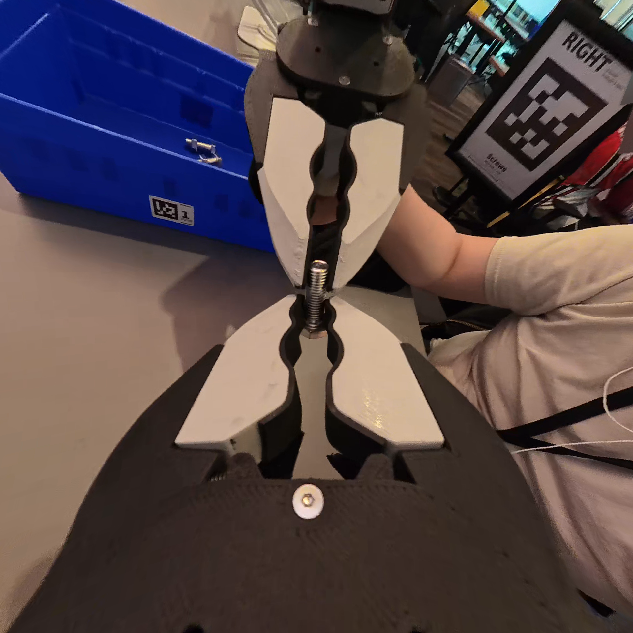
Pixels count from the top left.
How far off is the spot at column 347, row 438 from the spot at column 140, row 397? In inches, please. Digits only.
8.6
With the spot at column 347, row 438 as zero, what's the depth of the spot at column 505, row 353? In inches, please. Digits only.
11.5
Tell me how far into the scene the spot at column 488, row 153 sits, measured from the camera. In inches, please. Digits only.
26.8
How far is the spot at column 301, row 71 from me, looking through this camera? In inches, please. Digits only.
5.1
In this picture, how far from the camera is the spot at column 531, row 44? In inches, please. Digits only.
21.3
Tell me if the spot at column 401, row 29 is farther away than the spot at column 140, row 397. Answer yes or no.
Yes
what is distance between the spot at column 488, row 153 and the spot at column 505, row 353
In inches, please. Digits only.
23.4
